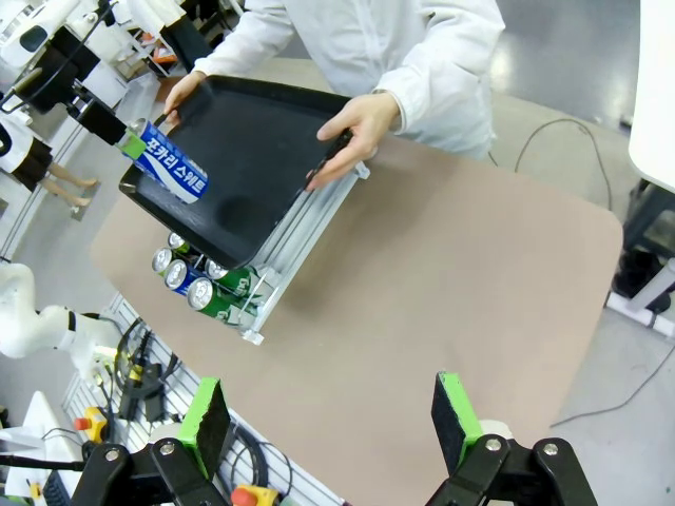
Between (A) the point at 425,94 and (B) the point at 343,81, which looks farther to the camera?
(B) the point at 343,81

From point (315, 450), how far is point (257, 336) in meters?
0.240

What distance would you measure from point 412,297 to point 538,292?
0.197 m

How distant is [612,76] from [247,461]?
7.038 ft

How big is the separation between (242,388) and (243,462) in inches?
5.64

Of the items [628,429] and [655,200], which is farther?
[628,429]

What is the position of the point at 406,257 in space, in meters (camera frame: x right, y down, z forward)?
(0.125, -0.012, 0.633)

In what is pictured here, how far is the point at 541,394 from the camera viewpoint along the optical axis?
1.468 feet

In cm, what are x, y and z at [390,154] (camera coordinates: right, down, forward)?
(11.5, -21.5, 72.2)

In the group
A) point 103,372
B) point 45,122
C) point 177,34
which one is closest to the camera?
point 103,372

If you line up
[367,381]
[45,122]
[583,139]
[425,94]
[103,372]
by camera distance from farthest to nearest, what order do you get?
[45,122] → [583,139] → [103,372] → [367,381] → [425,94]

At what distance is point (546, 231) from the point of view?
51.8 centimetres

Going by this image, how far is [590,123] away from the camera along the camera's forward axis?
54.54 inches

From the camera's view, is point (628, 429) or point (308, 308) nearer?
point (308, 308)

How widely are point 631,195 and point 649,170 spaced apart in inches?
38.62

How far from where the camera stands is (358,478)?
1.768ft

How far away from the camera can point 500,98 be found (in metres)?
1.674

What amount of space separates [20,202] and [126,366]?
144.40 inches

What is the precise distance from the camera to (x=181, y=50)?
1.037 metres

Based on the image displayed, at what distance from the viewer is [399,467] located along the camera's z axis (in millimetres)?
514

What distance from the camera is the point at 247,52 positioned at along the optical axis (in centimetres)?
66.5

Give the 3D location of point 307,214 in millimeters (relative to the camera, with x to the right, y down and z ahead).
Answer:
(-42, -87, 656)

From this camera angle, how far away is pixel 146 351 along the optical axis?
0.807 m
